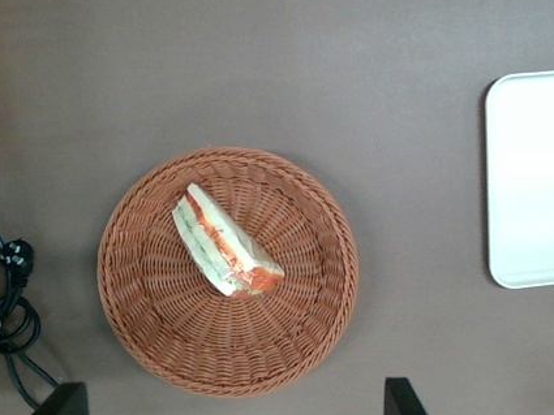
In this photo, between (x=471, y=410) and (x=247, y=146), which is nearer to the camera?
(x=247, y=146)

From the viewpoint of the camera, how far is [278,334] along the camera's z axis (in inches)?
24.65

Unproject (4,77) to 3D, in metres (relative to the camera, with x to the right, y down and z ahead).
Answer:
(-0.310, -0.148, 0.592)

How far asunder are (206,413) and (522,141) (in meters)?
0.527

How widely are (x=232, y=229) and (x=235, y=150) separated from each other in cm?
8.7

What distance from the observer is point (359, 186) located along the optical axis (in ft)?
2.013

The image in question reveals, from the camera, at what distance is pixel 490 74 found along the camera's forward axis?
594mm

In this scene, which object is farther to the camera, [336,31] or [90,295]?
[90,295]

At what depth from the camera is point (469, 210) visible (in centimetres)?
61.9

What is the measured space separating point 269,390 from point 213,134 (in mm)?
311

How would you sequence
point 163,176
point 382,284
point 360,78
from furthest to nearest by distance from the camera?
point 382,284, point 360,78, point 163,176

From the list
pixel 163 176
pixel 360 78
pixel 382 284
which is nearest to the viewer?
pixel 163 176

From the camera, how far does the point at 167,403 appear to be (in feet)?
2.144

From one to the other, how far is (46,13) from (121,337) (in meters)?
0.376

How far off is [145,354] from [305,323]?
0.192m

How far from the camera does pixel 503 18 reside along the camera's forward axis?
58.5cm

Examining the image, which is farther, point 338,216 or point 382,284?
point 382,284

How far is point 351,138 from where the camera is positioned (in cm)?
60.5

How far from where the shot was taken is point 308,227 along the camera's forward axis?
605 mm

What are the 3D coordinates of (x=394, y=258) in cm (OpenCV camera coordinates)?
(14.8, 6.4, 62.7)

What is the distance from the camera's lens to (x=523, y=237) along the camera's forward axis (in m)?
0.622

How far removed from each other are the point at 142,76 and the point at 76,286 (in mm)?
268

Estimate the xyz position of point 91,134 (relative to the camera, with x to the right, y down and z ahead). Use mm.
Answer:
(-216, -85, 602)
